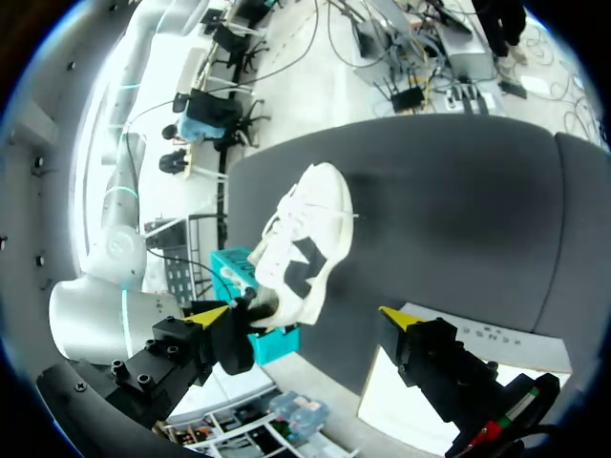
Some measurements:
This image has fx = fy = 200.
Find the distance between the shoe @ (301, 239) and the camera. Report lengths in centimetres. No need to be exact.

approximately 30 centimeters

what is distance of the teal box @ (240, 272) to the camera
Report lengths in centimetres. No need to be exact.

approximately 56 centimeters

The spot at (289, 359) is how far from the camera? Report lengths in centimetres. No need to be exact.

approximately 208 centimeters

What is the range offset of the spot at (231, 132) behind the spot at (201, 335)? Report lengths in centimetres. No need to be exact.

approximately 203 centimeters

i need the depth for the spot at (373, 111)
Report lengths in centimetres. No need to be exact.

approximately 101 centimeters

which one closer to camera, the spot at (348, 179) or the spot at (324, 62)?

the spot at (348, 179)

